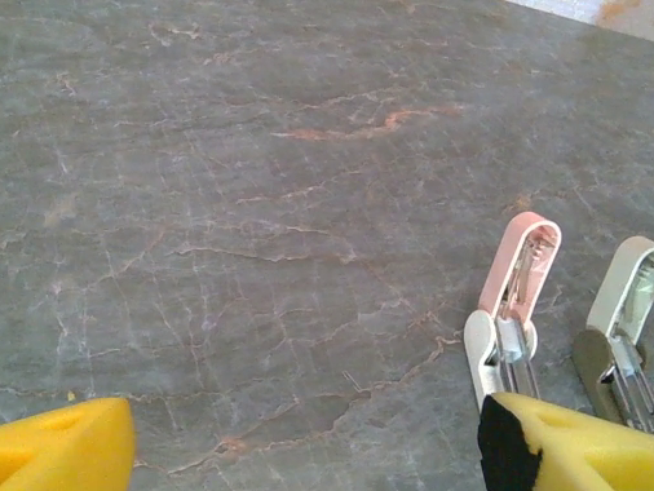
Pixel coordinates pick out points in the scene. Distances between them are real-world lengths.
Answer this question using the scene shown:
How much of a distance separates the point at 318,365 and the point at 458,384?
0.075 metres

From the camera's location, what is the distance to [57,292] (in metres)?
0.224

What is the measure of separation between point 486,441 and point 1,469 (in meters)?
0.078

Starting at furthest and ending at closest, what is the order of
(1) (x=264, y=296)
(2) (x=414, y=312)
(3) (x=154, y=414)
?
(2) (x=414, y=312), (1) (x=264, y=296), (3) (x=154, y=414)

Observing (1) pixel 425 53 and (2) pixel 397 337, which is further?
(1) pixel 425 53

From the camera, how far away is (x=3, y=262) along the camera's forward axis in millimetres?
224

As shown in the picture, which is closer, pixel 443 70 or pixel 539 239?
pixel 539 239

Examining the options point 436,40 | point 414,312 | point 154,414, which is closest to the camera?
point 154,414

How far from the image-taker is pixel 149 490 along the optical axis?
7.52 inches

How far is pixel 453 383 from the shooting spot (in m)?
0.264

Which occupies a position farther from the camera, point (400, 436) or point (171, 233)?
point (171, 233)

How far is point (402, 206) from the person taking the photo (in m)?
0.333

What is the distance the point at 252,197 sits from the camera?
297 mm

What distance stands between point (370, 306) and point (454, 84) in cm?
26.2

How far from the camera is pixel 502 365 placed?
0.261 meters

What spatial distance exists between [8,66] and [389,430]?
0.303 metres

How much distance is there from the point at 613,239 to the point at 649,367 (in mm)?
105

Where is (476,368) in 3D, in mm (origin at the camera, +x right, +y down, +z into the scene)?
(76, 63, 265)

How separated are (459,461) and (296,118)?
236mm

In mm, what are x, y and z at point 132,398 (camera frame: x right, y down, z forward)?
(-81, 64, 208)

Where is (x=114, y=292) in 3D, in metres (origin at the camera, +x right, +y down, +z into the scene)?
(-0.100, 0.022, 0.233)

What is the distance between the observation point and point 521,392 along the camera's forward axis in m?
0.255

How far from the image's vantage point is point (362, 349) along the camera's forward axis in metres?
0.259
